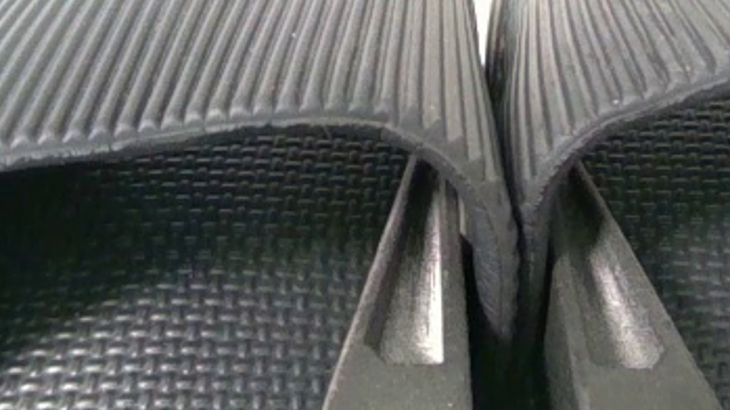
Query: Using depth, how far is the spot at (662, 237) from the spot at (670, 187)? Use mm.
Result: 9
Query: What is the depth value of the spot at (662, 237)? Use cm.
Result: 9.8
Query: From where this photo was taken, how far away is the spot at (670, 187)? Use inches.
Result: 4.0
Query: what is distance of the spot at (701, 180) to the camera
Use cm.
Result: 10.1
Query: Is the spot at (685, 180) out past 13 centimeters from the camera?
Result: Nope
